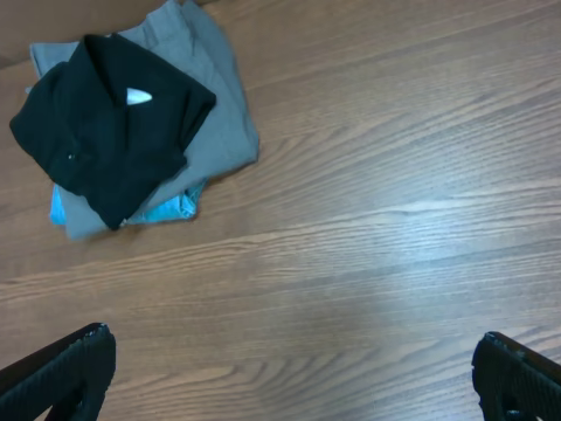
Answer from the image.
camera to pixel <401, 342> distance pls 440mm
What depth does the camera see the black shirt at <110, 130> at? 465mm
Would you say pixel <267, 382> lies more than 300mm from where the camera is? Yep
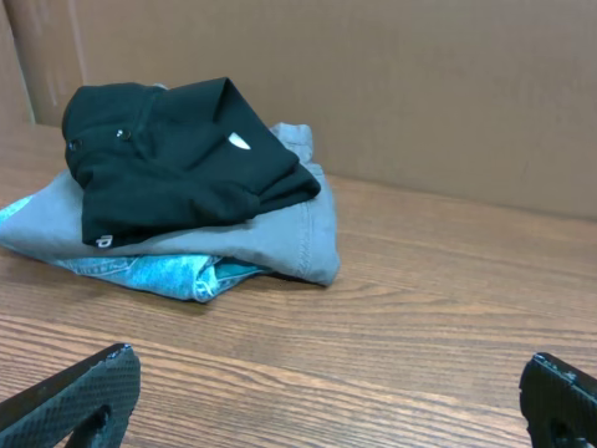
camera to pixel <81, 55> distance pls 620mm
What depth does the camera see the cardboard wall at <433, 86> at? 517mm
Would you say pixel <537, 81> lies more than 700mm from where the camera is? Nope
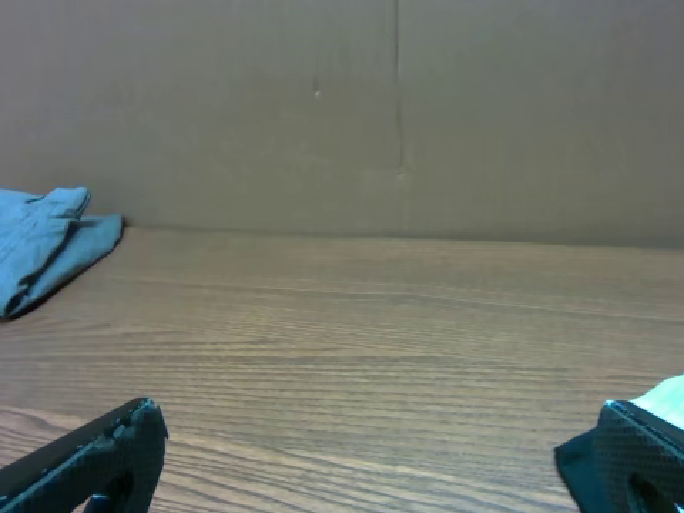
camera to pixel <458, 322> distance pls 444mm
What depth does the camera see pixel <361, 90> at? 555mm
Would you say pixel <312, 386> lies more than 190mm from where the camera is? Yep
